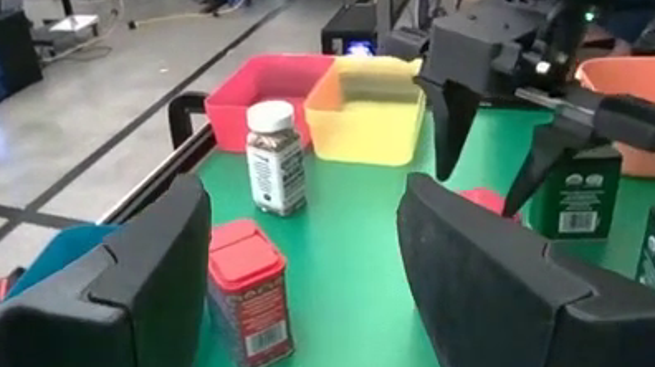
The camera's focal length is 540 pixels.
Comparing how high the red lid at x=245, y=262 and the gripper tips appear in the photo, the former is lower.
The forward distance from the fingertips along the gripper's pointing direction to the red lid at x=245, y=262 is 20.5 cm.
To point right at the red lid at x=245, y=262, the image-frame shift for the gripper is down.
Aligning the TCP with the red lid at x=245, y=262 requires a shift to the left.
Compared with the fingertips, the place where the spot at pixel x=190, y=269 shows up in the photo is lower.
